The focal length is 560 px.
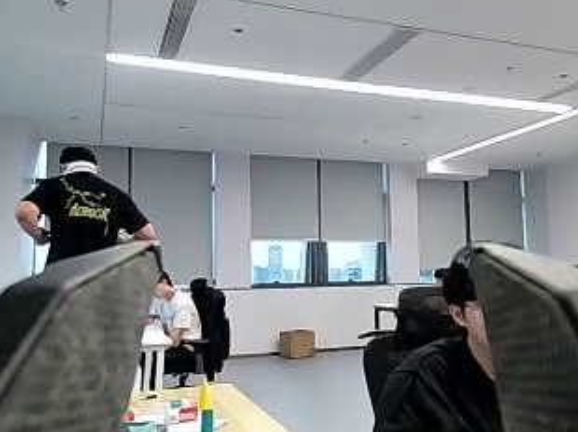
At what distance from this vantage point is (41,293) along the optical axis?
69 mm

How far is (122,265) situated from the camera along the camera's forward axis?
83mm

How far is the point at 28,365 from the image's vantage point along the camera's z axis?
0.202 feet

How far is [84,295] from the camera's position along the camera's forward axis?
7.2 cm

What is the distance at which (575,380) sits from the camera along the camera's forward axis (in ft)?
0.205
